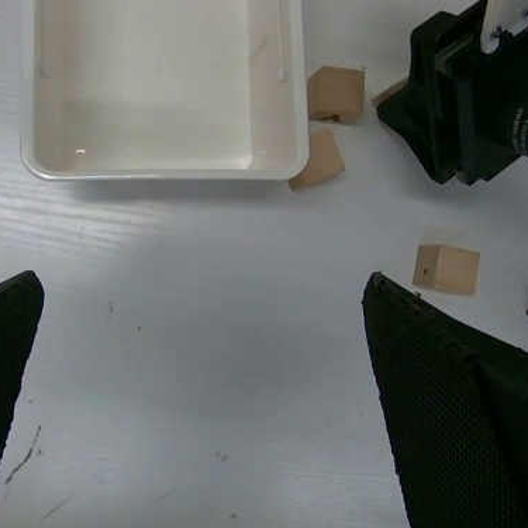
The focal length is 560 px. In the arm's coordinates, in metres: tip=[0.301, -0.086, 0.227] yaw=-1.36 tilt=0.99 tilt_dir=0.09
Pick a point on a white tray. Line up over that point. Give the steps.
White tray: pixel (166, 69)
Where the gripper would land: (151, 274)
Offset right in the picture ≈ 0.007 m
Offset up in the picture ≈ 0.136 m
Picture right, in the arm's axes = (cos(yaw), sin(yaw)) = (cos(-1.36), sin(-1.36)) = (0.209, -0.978)
Picture up, in the arm's axes = (-sin(yaw), cos(yaw)) = (0.978, 0.209)
Move = offset right * picture right + offset up * picture up = 0.007 * (0.209, -0.978) + 0.136 * (0.978, 0.209) = (0.134, 0.022) m
Goal = tip + move = (0.301, -0.086) + (0.134, 0.022) = (0.435, -0.064) m
Length of the move = sqrt(0.134^2 + 0.022^2) = 0.136 m
Lined up to begin with (within 0.02 m)? 0.136 >= 0.02, so no
